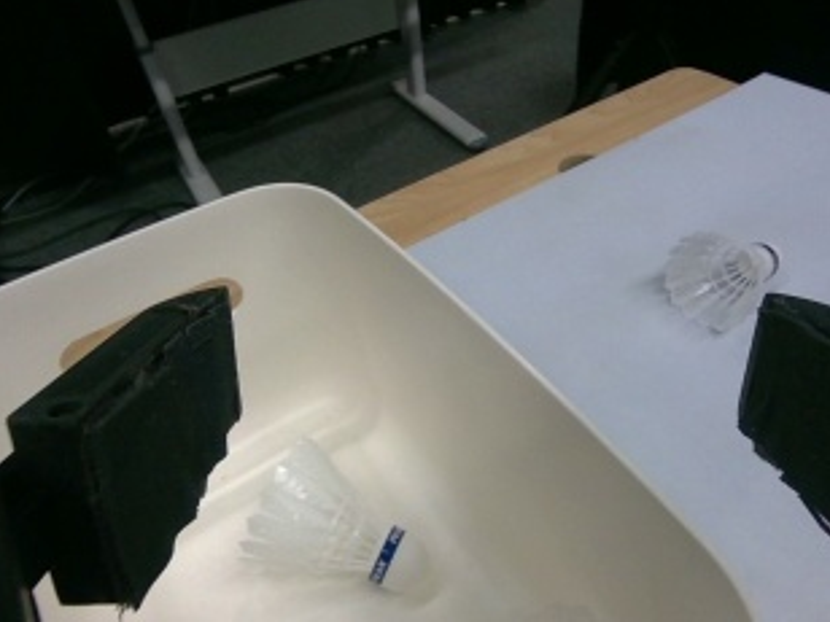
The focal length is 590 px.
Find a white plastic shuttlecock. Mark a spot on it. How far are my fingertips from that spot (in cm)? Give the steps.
Where the fingertips would meet: at (486, 338), depth ≈ 11.4 cm
White plastic shuttlecock: at (720, 267), depth ≈ 39.7 cm
Ahead = object depth - fingertip depth = 39.7 - 11.4 = 28.3 cm
Right of the fingertips ≈ 18.4 cm
Down from the fingertips ≈ -2.9 cm
Distance = √(ahead² + right² + down²) = √(28.3² + 18.4² + (-2.9)²) = 33.9 cm
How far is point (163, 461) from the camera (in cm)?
7.3
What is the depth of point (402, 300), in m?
0.24
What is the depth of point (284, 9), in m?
1.65
